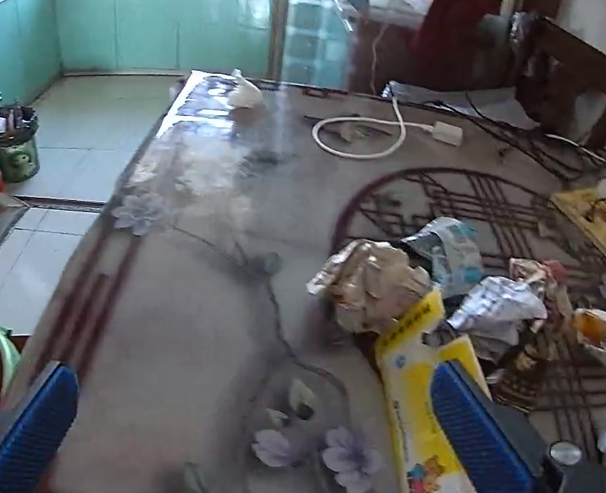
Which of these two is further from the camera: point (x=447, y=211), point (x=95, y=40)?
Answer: point (x=95, y=40)
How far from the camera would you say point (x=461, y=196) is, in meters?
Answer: approx. 0.52 metres
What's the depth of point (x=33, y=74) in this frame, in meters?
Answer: approx. 2.06 metres
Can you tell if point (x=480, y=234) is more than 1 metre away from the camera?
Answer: no
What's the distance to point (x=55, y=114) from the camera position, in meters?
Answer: approx. 2.05 metres
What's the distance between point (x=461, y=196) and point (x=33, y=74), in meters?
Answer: approx. 2.55 metres
